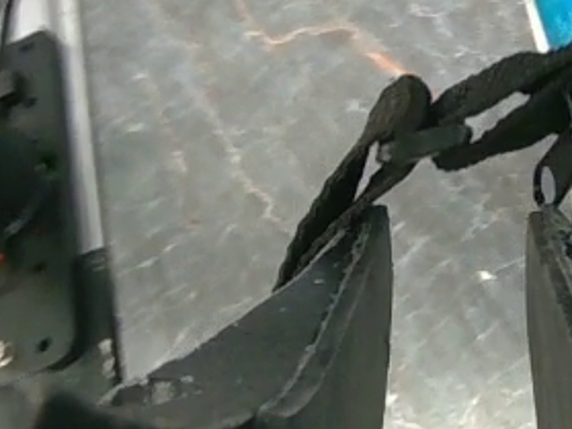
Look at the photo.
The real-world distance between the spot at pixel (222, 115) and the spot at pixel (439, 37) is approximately 11.3 cm.
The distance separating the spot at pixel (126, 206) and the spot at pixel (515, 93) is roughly 33.7 cm.
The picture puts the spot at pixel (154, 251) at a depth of 42.8 cm.
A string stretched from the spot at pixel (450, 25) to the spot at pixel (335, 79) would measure 6.0 cm.
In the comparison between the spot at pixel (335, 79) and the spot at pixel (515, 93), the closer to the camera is the spot at pixel (515, 93).
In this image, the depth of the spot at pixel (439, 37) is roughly 40.2 cm.
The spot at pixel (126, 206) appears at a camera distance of 44.8 cm.
